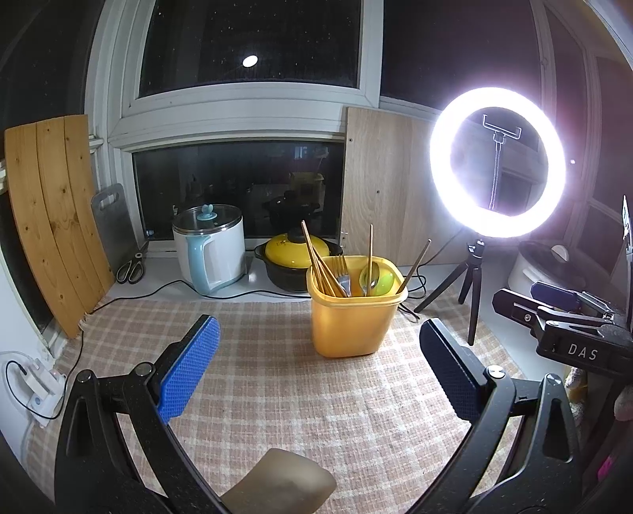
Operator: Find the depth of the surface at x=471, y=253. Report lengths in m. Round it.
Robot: 0.39 m
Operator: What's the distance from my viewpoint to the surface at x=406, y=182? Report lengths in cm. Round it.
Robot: 58 cm
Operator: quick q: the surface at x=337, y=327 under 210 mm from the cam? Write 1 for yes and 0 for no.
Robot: 0
